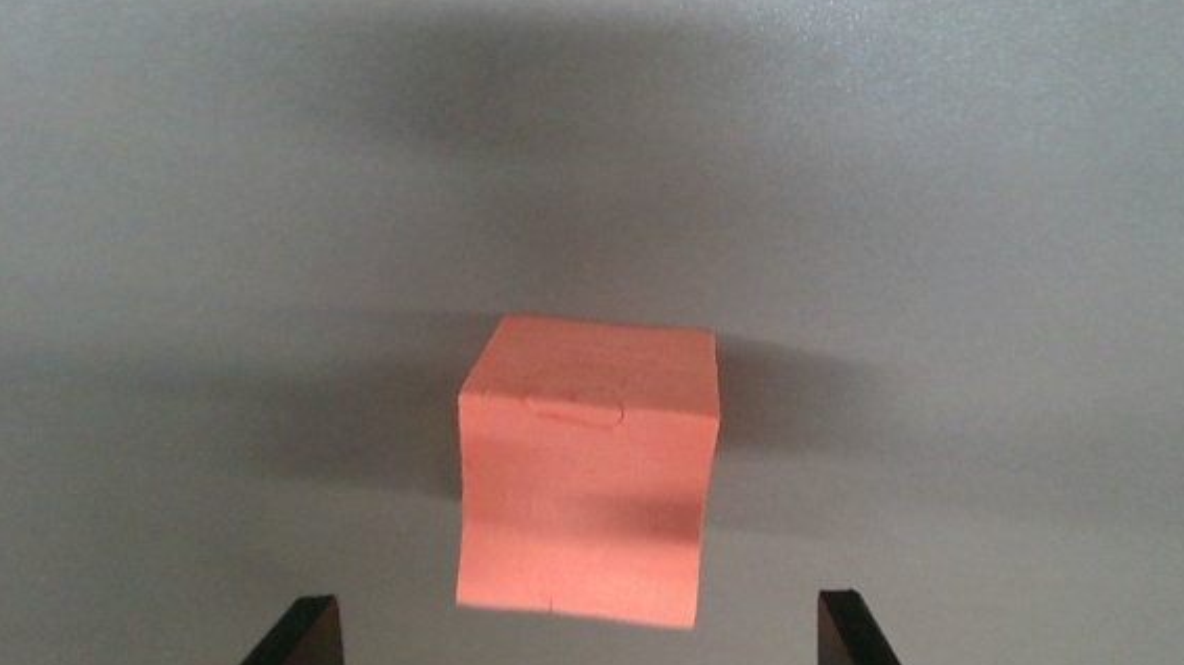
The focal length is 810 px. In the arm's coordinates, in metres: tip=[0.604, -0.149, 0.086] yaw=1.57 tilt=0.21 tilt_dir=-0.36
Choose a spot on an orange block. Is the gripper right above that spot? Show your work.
Orange block: at (584, 419)
Where the gripper would land: (598, 517)
Error right in the picture ≈ -0.002 m
Error up in the picture ≈ 0.026 m
Picture right, in the arm's axes = (cos(yaw), sin(yaw)) = (cos(1.57), sin(1.57)) = (0.001, 1.000)
Picture up, in the arm's axes = (-sin(yaw), cos(yaw)) = (-1.000, 0.001)
Move = error right · picture right + error up · picture up = -0.002 · (0.001, 1.000) + 0.026 · (-1.000, 0.001) = (-0.026, -0.002) m
New position = tip + move = (0.604, -0.149) + (-0.026, -0.002) = (0.578, -0.151) m
Length of the move = √((-0.026)² + (-0.002)²) = 0.026 m
Lined up (within 0.02 m)? 0.026 ≥ 0.02, so no
